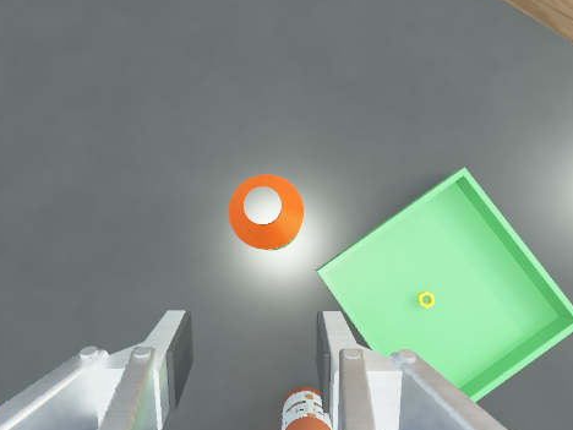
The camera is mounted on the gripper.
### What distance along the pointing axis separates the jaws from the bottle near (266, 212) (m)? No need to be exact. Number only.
0.19

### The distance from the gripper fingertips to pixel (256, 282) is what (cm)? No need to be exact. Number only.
36

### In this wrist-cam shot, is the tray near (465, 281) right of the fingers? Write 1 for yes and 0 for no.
1

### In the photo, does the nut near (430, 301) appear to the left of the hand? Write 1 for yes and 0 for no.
0

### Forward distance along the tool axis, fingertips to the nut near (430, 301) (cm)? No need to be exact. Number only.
32

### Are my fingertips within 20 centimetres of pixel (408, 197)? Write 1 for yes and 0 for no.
0

